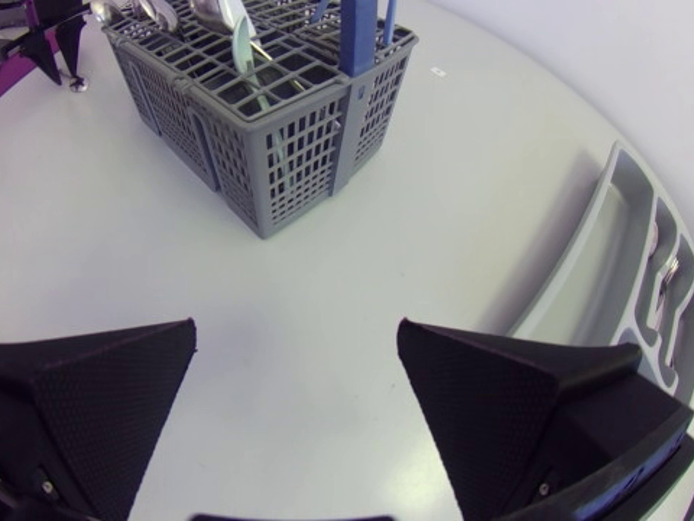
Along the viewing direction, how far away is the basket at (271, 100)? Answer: 137 millimeters
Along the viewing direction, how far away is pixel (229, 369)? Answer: 196 millimeters
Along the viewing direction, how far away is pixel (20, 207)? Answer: 210 millimeters
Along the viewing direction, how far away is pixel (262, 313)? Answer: 215 millimeters
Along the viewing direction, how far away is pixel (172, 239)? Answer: 226 millimeters
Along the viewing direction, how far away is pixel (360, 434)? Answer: 193 millimeters
